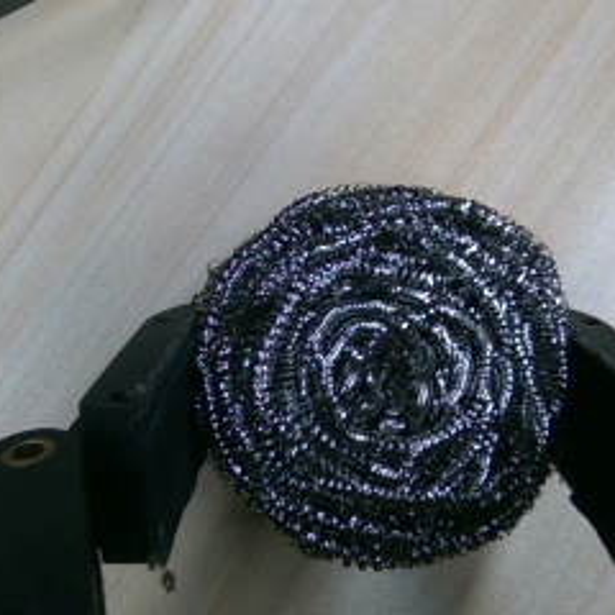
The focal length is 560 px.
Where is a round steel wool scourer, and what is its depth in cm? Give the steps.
Location: (383, 308)
Opposite edges: (380, 188), (380, 567)
Span in pixels = 567 - 188 = 379 px
Real span ~ 5.4 cm
Distance = focal length * real span / span in pixels = 560 * 5.4 / 379 = 8.0 cm
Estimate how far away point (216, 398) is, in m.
0.081
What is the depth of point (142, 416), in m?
0.067
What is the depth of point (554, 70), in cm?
12.5
